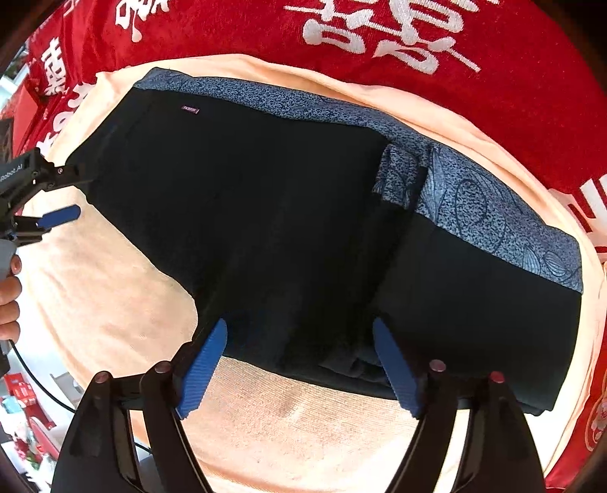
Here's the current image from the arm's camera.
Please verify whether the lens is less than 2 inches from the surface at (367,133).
No.
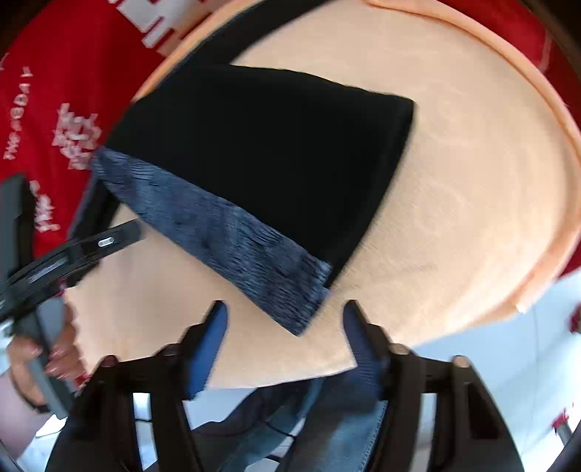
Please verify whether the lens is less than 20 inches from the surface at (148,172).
Yes.
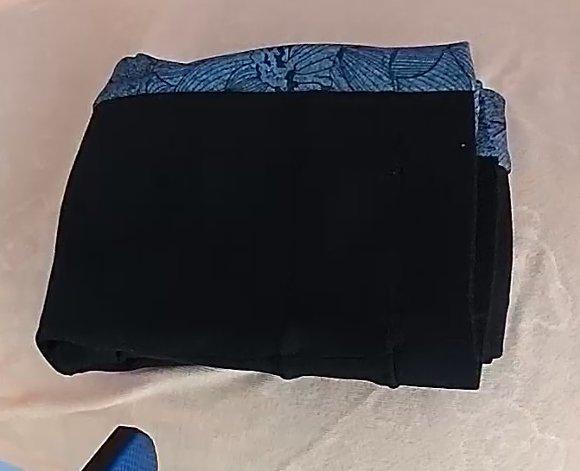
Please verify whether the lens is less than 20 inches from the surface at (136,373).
Yes.
